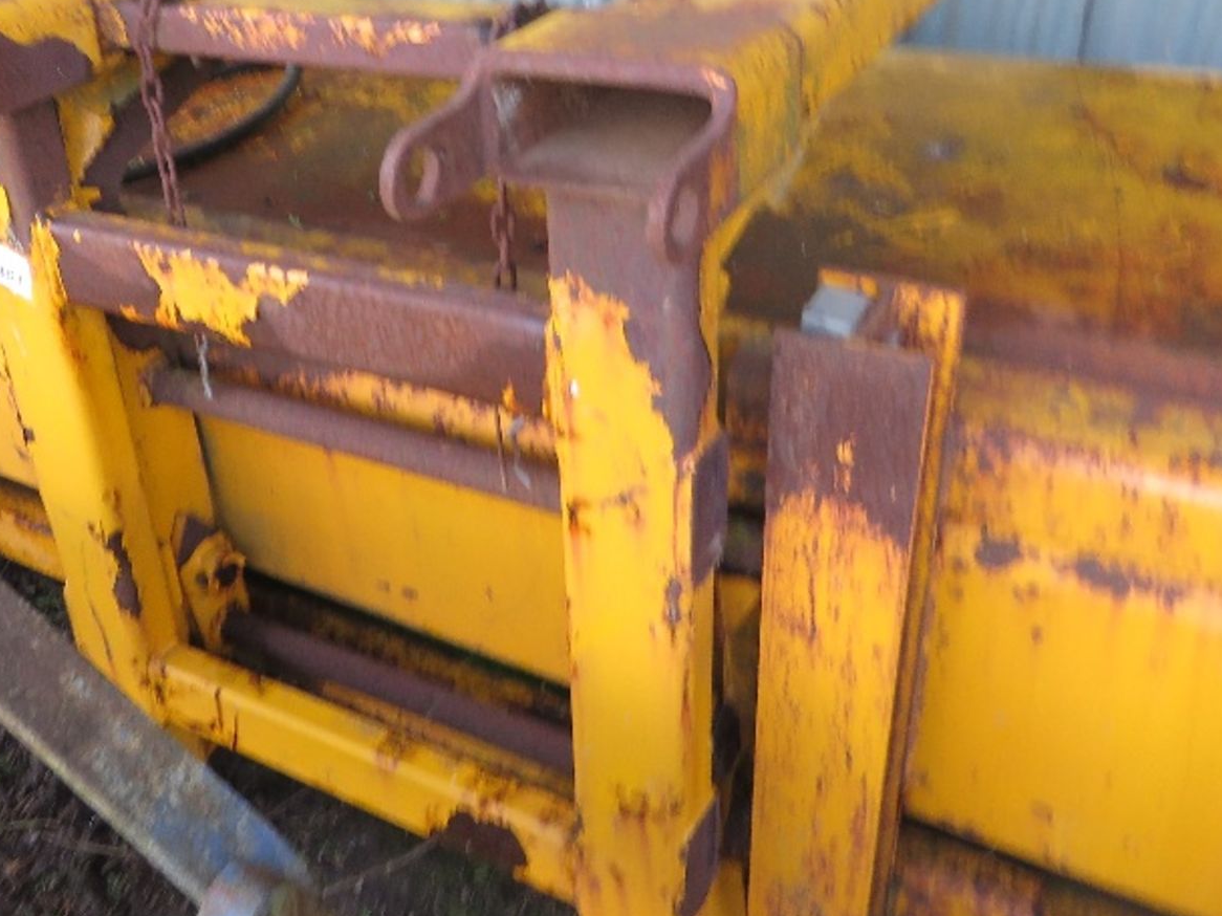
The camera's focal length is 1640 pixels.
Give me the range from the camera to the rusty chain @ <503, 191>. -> Roughly 1.35 metres
